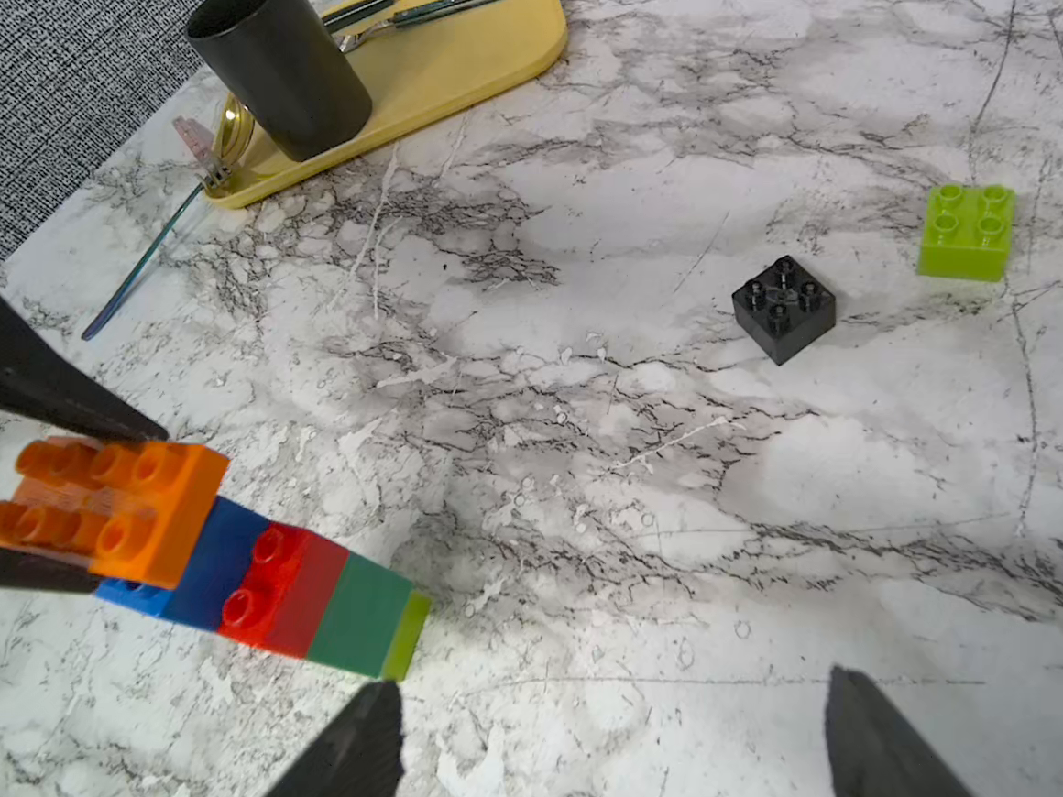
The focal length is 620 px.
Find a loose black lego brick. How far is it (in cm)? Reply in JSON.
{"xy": [784, 310], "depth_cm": 26.0}
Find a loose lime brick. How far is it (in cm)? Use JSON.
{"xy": [967, 232], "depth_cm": 25.6}
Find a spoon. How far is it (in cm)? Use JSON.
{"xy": [141, 266], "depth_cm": 47.1}
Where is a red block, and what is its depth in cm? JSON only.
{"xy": [283, 590], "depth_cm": 17.7}
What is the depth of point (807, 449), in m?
0.250
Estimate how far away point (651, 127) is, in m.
0.380
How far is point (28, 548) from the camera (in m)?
0.151
